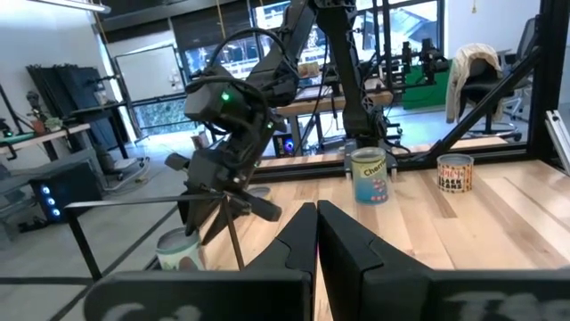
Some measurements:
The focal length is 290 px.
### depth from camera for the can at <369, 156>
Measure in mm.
about 557 millimeters

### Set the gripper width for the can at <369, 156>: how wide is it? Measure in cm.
about 6 centimeters

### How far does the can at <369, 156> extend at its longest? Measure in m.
about 0.11 meters

